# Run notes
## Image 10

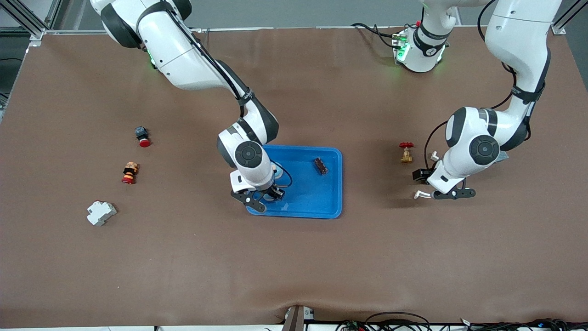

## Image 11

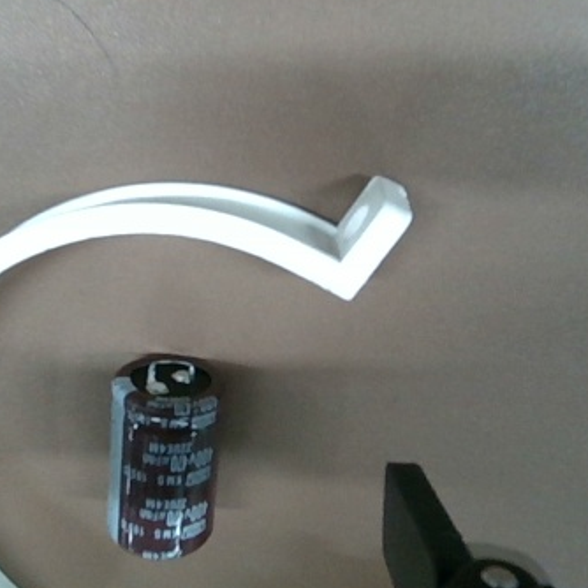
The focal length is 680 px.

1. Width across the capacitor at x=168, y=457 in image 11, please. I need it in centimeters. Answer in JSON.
{"answer_cm": 2.8}
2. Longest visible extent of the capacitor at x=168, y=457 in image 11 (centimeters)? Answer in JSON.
{"answer_cm": 5.2}
